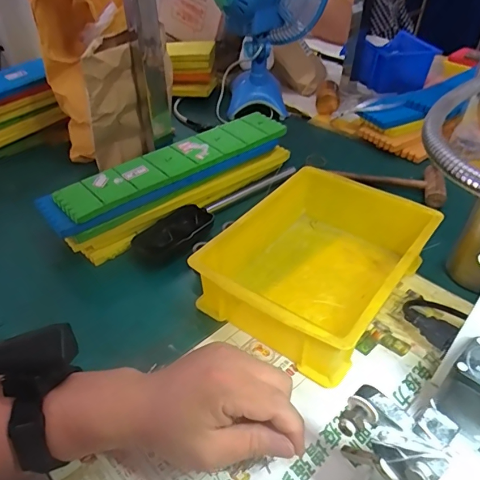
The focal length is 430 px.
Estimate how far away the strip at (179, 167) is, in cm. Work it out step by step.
Edges: (62, 209), (275, 120)
Physical size ~ 31.4 cm
Size in pixels = sqrt((275 - 62)**2 + (209 - 120)**2) = 231 px
Distance = focal length * physical size / size in pixels = 430 * 31.4 / 231 = 58.5 cm
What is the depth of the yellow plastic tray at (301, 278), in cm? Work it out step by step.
Edges: (420, 204), (311, 380)
Physical size ~ 22.9 cm
Size in pixels = sqrt((420 - 311)**2 + (380 - 204)**2) = 207 px
Distance = focal length * physical size / size in pixels = 430 * 22.9 / 207 = 47.6 cm
